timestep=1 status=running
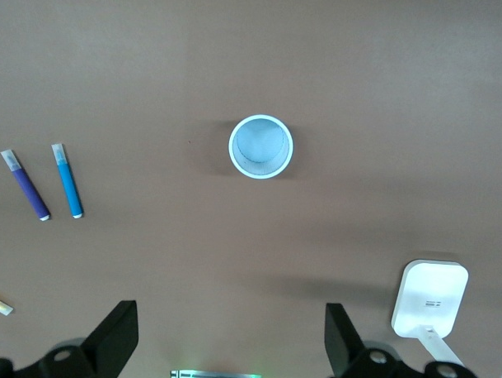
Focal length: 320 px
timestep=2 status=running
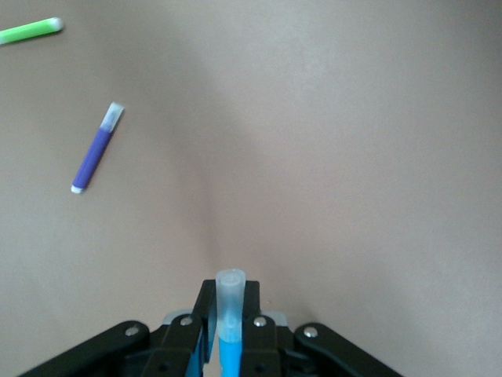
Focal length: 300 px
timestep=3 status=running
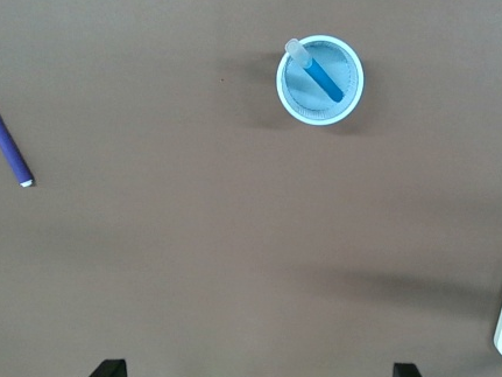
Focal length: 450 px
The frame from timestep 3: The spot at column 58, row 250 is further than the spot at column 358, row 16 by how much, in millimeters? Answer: 129
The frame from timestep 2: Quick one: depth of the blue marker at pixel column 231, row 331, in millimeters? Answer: 149
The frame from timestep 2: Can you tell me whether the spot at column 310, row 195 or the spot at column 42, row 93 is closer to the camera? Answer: spot at column 310, row 195
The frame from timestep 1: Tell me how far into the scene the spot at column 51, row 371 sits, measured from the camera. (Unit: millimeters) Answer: 98
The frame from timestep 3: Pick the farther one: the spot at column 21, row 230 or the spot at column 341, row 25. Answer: spot at column 21, row 230
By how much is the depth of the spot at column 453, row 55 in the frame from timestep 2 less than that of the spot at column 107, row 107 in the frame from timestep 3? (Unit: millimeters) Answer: 306
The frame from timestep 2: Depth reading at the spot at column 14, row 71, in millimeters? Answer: 437
